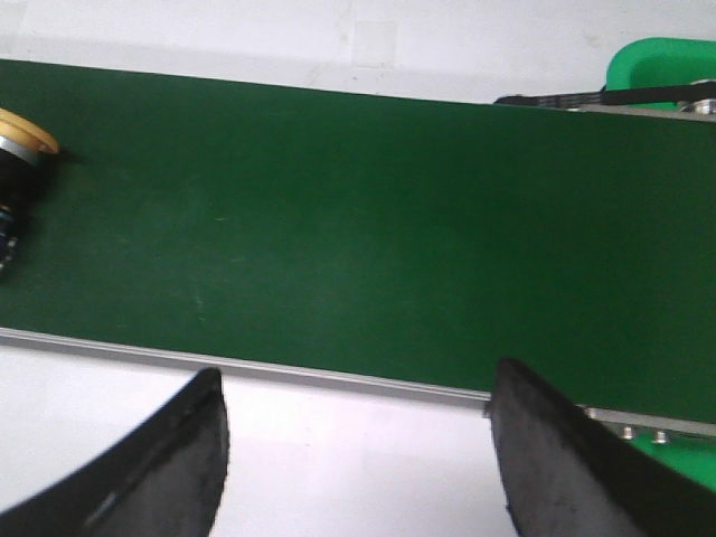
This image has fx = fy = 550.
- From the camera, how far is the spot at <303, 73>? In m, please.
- The camera is 0.394 m from the spot at <303, 73>.
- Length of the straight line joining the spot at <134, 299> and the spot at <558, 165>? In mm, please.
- They're about 219 mm apart.
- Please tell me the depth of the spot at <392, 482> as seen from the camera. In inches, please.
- Close to 11.8 in.
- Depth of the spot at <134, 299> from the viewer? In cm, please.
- Roughly 26.5 cm.
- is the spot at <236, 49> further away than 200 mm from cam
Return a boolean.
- true
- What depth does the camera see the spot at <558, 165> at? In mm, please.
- Somewhere near 280 mm.
